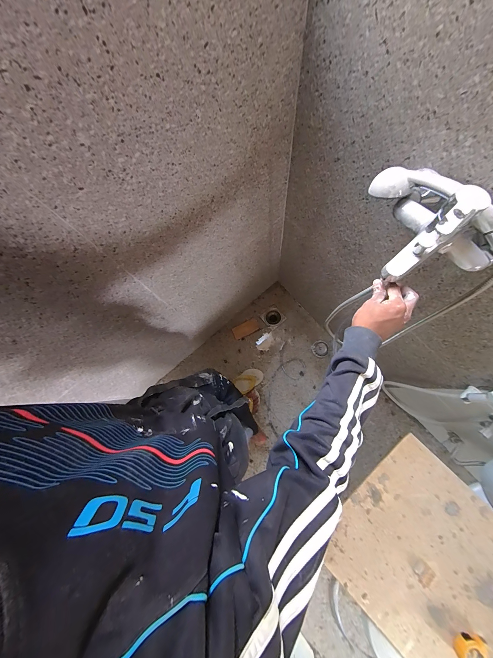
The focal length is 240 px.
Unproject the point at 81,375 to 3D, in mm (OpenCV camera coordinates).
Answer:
(-528, 149, 783)

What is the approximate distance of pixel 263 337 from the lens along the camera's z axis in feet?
4.568

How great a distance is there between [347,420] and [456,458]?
0.951 m

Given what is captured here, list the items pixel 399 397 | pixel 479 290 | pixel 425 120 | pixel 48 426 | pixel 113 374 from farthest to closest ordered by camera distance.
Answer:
pixel 399 397 > pixel 113 374 > pixel 479 290 > pixel 425 120 > pixel 48 426

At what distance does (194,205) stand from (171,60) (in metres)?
0.239

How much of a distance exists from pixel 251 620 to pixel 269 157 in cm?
76.5

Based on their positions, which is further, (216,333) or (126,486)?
(216,333)

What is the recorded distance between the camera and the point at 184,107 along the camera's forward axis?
1.262 feet

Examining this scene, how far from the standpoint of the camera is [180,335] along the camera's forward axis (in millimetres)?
1086

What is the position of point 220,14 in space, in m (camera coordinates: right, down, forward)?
(-0.035, -0.420, 0.327)

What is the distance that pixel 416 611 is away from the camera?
2.276 feet

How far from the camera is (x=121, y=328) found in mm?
734

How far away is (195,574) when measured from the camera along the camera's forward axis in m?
0.166

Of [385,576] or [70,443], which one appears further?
[385,576]

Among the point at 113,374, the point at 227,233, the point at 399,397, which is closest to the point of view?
the point at 227,233

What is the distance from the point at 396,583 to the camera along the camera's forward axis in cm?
69.8

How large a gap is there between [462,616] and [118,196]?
4.383 ft

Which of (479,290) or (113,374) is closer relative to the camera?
(479,290)

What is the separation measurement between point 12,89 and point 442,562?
4.284 feet

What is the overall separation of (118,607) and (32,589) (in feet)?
0.170

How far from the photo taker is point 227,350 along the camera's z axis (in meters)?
1.389

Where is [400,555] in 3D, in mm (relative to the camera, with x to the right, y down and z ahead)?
(452, 665, 719)

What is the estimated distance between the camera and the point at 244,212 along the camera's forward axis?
0.708 meters
